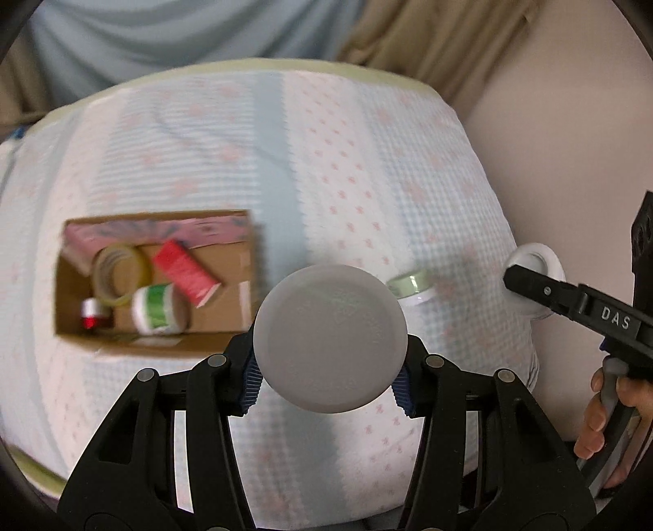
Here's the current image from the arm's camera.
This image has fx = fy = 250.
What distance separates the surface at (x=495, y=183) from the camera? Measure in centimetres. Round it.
69 centimeters

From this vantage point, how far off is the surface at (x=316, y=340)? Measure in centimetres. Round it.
8 centimeters

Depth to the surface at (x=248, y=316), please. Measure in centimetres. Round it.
26 centimeters

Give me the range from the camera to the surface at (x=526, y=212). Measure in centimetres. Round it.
58 centimeters

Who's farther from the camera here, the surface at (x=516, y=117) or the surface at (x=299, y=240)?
The surface at (x=516, y=117)

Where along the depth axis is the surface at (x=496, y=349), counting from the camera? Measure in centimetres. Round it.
40 centimeters

